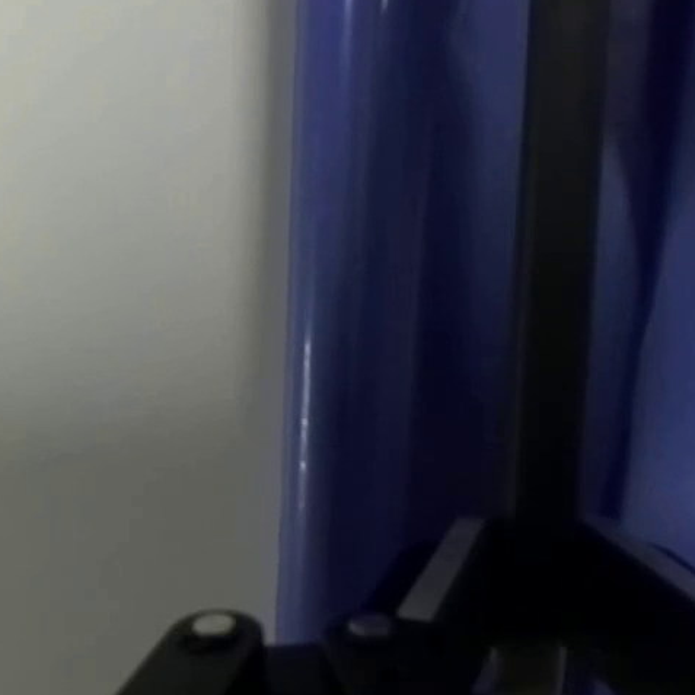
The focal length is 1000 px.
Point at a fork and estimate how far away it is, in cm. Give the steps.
Position in the image: (564, 228)
Endpoints: (515, 225), (595, 229)
Span in the image = sqrt((595 - 515)^2 + (229 - 225)^2) = 80 px
Real span ≈ 1.2 cm
Distance from the camera = focal length * real span / span in the image = 1000 * 1.2 / 80 = 15.0 cm
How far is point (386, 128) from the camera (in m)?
0.18
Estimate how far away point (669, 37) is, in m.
0.17
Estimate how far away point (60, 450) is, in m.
0.22
